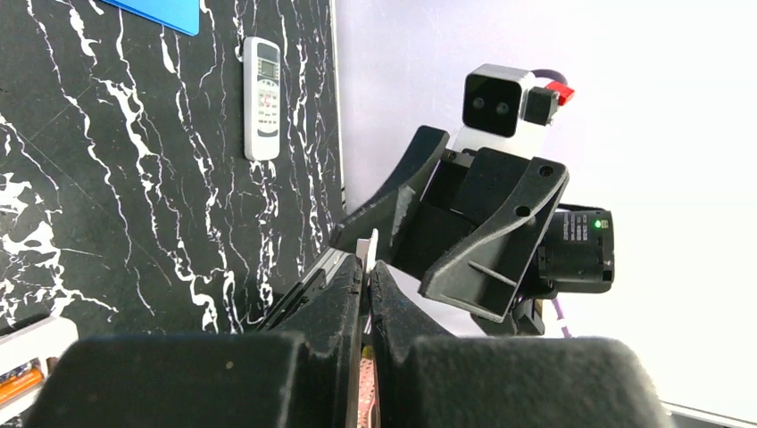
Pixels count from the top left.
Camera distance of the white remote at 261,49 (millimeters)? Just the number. 422
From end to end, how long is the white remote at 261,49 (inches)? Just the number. 5.2
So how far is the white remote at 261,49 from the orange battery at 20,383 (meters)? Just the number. 0.356
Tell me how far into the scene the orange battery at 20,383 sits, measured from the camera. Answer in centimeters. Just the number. 23.3
